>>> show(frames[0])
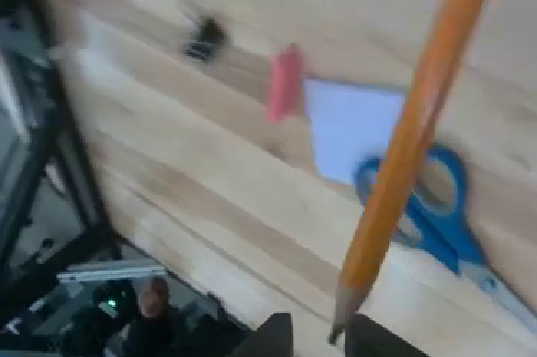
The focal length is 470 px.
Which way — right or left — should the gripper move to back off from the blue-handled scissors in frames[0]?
Left
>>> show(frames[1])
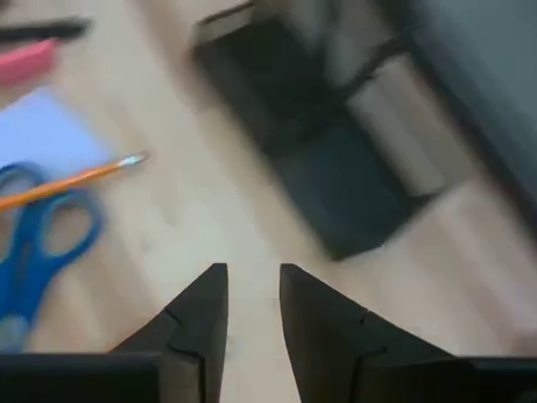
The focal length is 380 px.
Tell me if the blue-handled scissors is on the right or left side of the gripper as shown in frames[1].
Left
